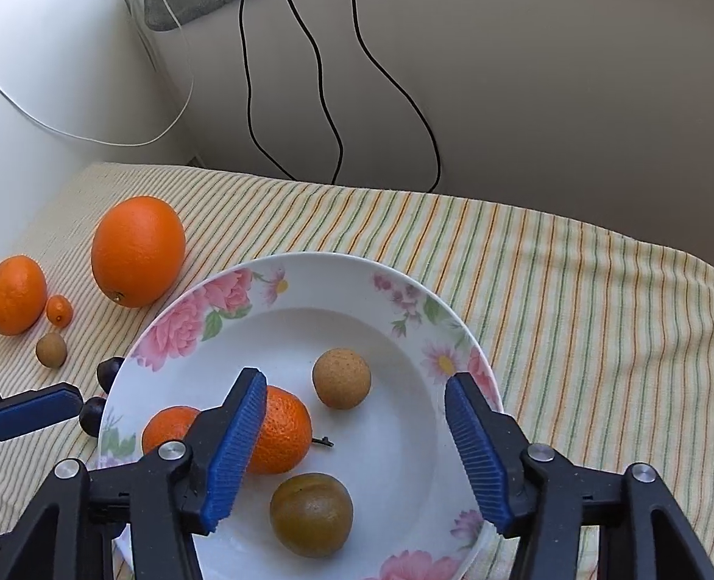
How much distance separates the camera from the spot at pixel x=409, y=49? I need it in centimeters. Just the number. 29
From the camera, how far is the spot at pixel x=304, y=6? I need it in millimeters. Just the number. 280
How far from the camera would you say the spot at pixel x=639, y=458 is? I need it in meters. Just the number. 0.12
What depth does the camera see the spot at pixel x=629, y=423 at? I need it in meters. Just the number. 0.13
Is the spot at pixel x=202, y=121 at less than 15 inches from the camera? nope
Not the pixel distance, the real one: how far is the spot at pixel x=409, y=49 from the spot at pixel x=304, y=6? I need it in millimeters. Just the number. 110
